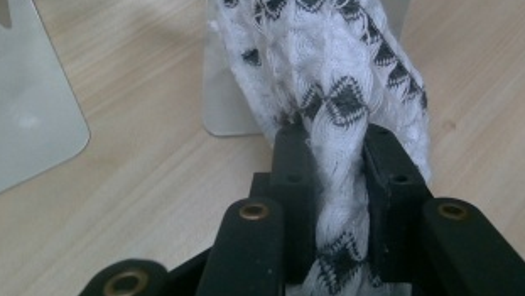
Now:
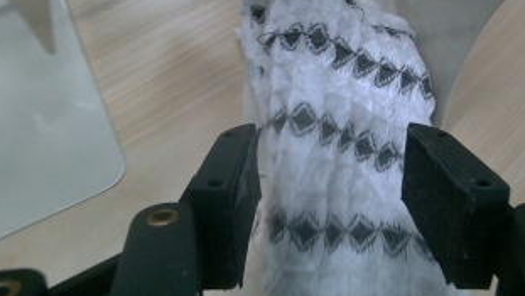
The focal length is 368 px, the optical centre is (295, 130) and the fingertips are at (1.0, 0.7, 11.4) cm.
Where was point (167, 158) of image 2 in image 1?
[131, 125]
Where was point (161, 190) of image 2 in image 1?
[125, 156]
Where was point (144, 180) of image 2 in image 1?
[108, 147]
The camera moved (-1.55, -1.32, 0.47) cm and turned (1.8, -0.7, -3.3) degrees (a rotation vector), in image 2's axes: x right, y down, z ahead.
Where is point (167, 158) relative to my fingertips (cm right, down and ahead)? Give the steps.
In image 1: (131, 125)
Lens distortion: small
With the camera's turn undone = (131, 125) rotated by (-1.8, 0.7, 3.3) degrees = (137, 127)
Parallax in y = 127 − 158 = -31 px
Pixels from centre = 127 − 130 = -3 px
Depth = (focal length × move down − pixels from centre × move ahead) ÷ parallax = (368 × (-1.32) − (-3) × 0.47) ÷ (-31) = (-485.76 − (-1.41)) ÷ (-31) = -484.35 ÷ (-31) = 15.6 cm
Right of the camera = (x − centre x) × depth ÷ focal length = (167 − 295) × 15.6 ÷ 368 = -5.4 cm
Down from the camera = (y − centre y) × depth ÷ focal length = (158 − 130) × 15.6 ÷ 368 = 1.2 cm
Offset = (right, down, depth) − fingertips = (-5.4, 1.2, 15.6) − (1.0, 0.7, 11.4) = (-6.4, 0.5, 4.2) cm
Would closing now pinch that exact spot? no
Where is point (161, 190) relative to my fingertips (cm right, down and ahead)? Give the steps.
In image 1: (125, 156)
Lens distortion: small
With the camera's turn undone = (125, 156) rotated by (-1.8, 0.7, 3.3) degrees = (129, 158)
Parallax in x = 129 − 161 = -32 px
Pixels from centre = 129 − 295 = -166 px
Depth = (focal length × move right − pixels from centre × move ahead) ÷ parallax = (368 × (-1.55) − (-166) × 0.47) ÷ (-32) = (-570.4 − (-78.02)) ÷ (-32) = -492.38 ÷ (-32) = 15.4 cm
Right of the camera = (x − centre x) × depth ÷ focal length = (161 − 295) × 15.4 ÷ 368 = -5.6 cm
Down from the camera = (y − centre y) × depth ÷ focal length = (190 − 130) × 15.4 ÷ 368 = 2.5 cm
Offset = (right, down, depth) − fingertips = (-5.6, 2.5, 15.4) − (1.0, 0.7, 11.4) = (-6.6, 1.8, 4.0) cm
Would closing now pinch that exact spot? no
